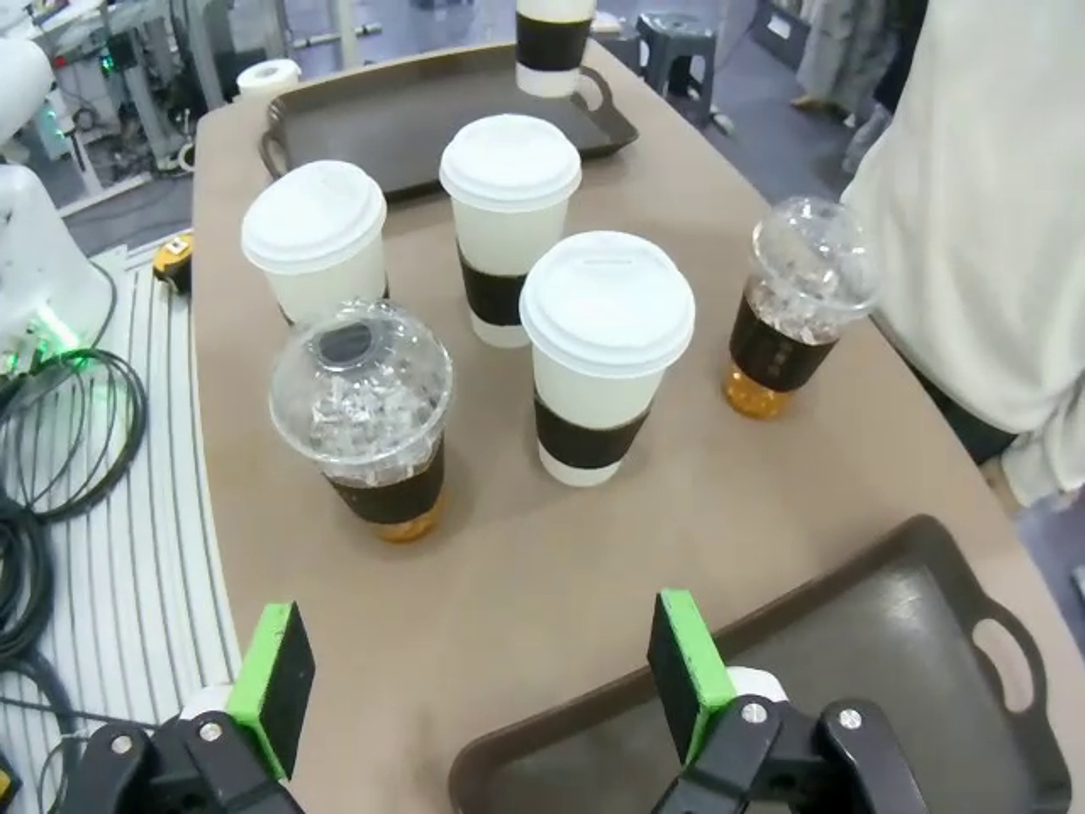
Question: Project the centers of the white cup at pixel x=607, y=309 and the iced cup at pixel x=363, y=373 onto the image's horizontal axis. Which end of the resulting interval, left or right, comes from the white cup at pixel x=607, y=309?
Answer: right

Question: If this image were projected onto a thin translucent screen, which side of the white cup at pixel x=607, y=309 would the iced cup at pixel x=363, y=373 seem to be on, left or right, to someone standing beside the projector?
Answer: left

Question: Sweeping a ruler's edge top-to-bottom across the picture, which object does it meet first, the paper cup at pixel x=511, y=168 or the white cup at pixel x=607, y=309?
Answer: the paper cup

